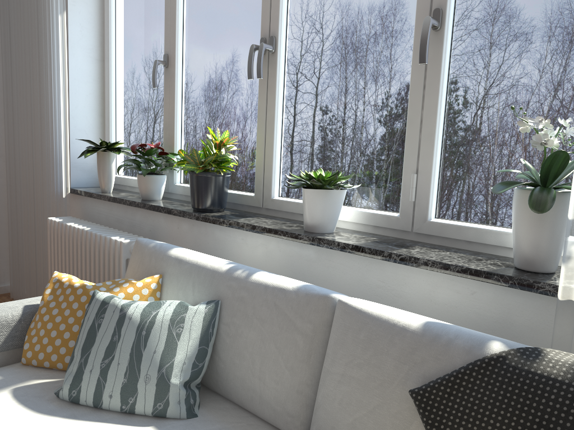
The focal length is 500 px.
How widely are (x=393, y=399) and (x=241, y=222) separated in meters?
1.05

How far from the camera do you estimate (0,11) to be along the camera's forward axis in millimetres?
3489

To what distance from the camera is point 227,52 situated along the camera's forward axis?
2.41m

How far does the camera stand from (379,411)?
3.78 ft

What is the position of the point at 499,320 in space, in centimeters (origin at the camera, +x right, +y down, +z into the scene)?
(58, 26, 135)

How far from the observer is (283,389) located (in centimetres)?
137

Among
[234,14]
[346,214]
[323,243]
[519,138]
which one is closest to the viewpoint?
[519,138]

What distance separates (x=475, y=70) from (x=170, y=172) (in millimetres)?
1713

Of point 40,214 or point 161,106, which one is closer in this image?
point 161,106

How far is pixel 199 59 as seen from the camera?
2559mm

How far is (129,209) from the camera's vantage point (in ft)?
8.71

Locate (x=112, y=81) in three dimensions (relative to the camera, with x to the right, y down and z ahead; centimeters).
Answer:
(-110, -90, 314)

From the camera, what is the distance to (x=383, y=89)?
1.84m

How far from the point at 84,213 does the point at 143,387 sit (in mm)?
1895

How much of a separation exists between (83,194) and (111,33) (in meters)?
1.03

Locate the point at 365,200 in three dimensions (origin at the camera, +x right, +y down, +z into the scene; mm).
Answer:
(303, -91, 1926)

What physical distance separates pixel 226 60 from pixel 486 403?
1955mm

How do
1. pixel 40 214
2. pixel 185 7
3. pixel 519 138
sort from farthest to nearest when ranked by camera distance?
1. pixel 40 214
2. pixel 185 7
3. pixel 519 138

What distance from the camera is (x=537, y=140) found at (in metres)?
1.29

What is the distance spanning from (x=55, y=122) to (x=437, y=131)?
236cm

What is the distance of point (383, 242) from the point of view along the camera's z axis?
1.70 metres

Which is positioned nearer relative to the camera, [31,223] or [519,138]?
[519,138]

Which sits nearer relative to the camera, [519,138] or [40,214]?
[519,138]
